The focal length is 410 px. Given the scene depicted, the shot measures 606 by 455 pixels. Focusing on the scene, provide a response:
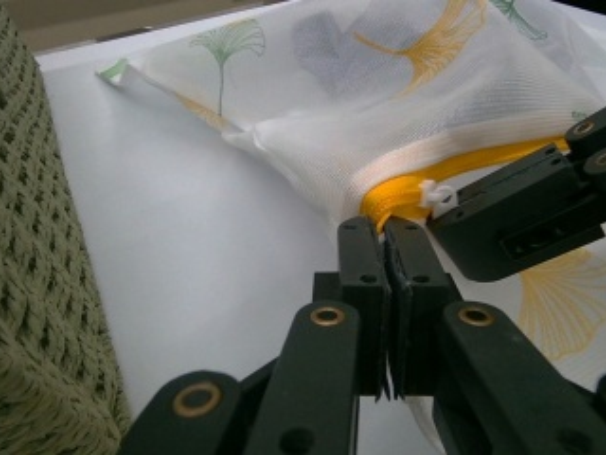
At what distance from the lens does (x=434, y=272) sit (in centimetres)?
7.8

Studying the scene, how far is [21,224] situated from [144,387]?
72 mm

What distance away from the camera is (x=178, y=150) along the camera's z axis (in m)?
0.27

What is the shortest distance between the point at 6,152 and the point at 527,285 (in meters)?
0.22

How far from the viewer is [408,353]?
76 mm

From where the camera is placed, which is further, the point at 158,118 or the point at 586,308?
the point at 158,118

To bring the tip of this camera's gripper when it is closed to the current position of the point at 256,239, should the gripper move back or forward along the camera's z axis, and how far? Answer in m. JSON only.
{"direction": "forward", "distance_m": 0.095}

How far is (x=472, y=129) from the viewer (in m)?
0.13

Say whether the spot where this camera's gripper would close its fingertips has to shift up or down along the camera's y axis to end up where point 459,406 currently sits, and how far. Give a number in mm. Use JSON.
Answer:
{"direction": "down", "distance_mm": 22}

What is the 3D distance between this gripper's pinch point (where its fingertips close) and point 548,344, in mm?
94

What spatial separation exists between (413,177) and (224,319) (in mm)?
106

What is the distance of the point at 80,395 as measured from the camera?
0.12 m

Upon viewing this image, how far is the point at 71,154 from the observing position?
27.9cm

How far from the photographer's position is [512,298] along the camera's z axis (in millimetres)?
166

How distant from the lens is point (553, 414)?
0.153 ft

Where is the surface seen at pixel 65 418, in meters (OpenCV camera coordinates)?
(-0.058, 0.046, 0.105)

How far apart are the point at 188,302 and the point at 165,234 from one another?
0.158ft

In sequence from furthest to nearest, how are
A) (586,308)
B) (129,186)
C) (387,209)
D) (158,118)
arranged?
1. (158,118)
2. (129,186)
3. (586,308)
4. (387,209)

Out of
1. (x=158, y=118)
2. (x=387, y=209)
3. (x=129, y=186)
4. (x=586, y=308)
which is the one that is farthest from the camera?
(x=158, y=118)

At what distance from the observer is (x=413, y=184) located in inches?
4.17

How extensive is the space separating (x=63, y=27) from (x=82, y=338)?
1343mm

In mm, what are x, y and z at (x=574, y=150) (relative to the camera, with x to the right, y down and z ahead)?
(61, -17, 87)

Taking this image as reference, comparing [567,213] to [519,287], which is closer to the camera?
[567,213]

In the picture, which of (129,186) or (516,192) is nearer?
(516,192)

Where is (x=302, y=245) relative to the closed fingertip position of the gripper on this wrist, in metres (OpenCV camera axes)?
(-0.019, 0.001, 0.089)

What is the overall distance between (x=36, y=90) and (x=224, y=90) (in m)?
0.14

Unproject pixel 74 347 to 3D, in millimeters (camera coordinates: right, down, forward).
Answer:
(-71, 37, 133)
